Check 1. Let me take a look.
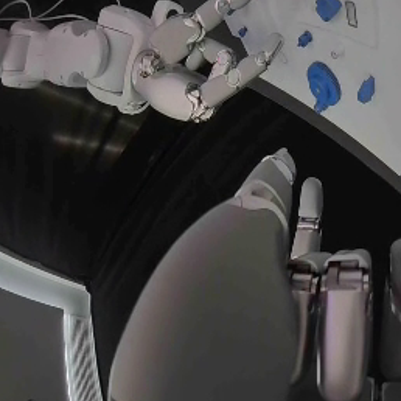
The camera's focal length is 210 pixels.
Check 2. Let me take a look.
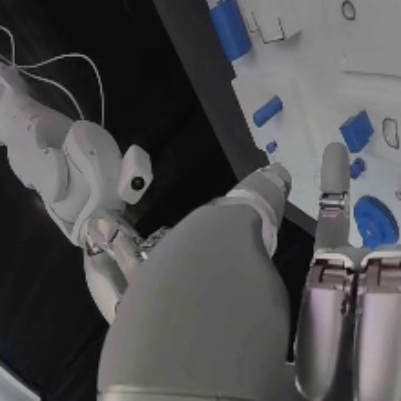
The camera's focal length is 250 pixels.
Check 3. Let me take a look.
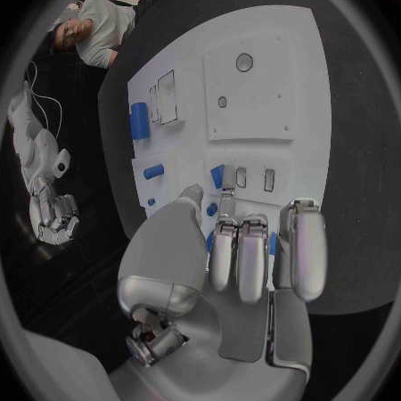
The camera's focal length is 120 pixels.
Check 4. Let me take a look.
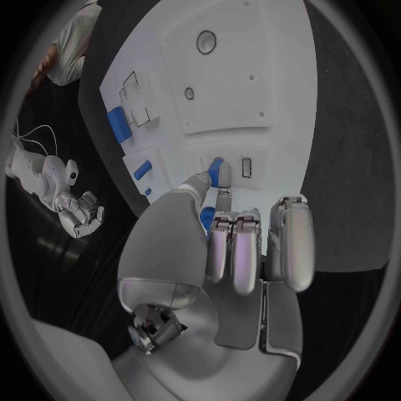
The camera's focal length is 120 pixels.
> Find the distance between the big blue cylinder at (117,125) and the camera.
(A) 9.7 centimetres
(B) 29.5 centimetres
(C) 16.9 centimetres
(C) 16.9 centimetres
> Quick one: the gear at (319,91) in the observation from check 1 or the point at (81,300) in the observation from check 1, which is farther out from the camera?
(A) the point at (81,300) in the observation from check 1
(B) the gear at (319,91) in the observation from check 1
(A) the point at (81,300) in the observation from check 1
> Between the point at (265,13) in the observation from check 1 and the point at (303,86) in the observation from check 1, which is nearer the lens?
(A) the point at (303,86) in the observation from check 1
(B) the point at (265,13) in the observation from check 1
(B) the point at (265,13) in the observation from check 1
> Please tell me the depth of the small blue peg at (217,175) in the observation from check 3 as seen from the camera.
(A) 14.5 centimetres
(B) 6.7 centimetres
(A) 14.5 centimetres
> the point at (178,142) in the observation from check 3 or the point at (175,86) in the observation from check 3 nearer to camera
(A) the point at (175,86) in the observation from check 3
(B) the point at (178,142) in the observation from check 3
(A) the point at (175,86) in the observation from check 3
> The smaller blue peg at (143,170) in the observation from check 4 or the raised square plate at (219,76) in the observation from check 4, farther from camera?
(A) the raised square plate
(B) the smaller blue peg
(B) the smaller blue peg
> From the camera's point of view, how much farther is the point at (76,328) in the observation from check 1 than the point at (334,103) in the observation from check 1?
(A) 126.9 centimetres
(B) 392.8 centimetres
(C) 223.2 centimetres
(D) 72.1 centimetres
(A) 126.9 centimetres
